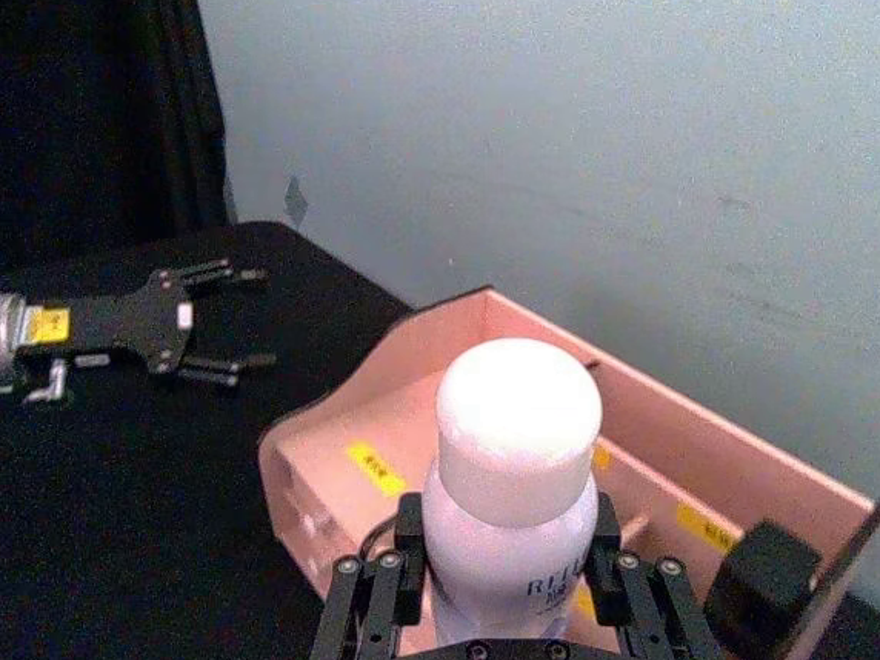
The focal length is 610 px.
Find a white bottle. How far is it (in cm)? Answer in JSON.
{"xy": [508, 497], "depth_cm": 11.6}
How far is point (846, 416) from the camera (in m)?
0.37
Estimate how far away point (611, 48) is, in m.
0.41
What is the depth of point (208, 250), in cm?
80.9
